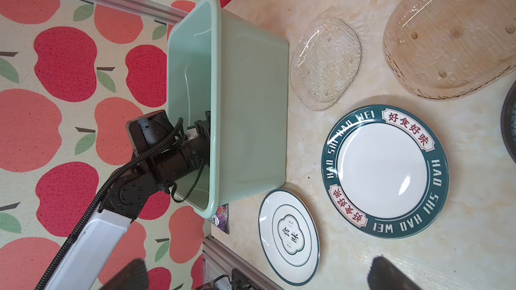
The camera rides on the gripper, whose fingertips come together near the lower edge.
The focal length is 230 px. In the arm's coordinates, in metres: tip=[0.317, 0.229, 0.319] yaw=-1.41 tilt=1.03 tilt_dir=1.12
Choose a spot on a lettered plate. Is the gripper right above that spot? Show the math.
Lettered plate: pixel (385, 170)
Going straight down, the gripper lands at: (459, 190)
Gap right in the image ≈ -0.083 m
Gap up in the image ≈ 0.018 m
Image right, in the arm's axes = (cos(yaw), sin(yaw)) = (cos(-1.41), sin(-1.41)) = (0.160, -0.987)
Image up, in the arm's axes = (-sin(yaw), cos(yaw)) = (0.987, 0.160)
Move = gap right × image right + gap up × image up = -0.083 × (0.160, -0.987) + 0.018 × (0.987, 0.160) = (0.004, 0.085) m
Goal = tip + move = (0.317, 0.229) + (0.004, 0.085) = (0.321, 0.314) m
Distance to move = √(0.004² + 0.085²) = 0.085 m
Lined up (within 0.02 m)? 0.085 ≥ 0.02, so no
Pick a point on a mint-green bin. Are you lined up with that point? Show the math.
Mint-green bin: pixel (227, 64)
Going straight down, the gripper lands at: (459, 190)
Gap right in the image ≈ -0.258 m
Gap up in the image ≈ 0.182 m
Image right, in the arm's axes = (cos(yaw), sin(yaw)) = (cos(-1.41), sin(-1.41)) = (0.160, -0.987)
Image up, in the arm's axes = (-sin(yaw), cos(yaw)) = (0.987, 0.160)
Move = gap right × image right + gap up × image up = -0.258 × (0.160, -0.987) + 0.182 × (0.987, 0.160) = (0.138, 0.284) m
Goal = tip + move = (0.317, 0.229) + (0.138, 0.284) = (0.455, 0.513) m
Distance to move = √(0.138² + 0.284²) = 0.316 m
Lined up (within 0.02 m)? 0.316 ≥ 0.02, so no
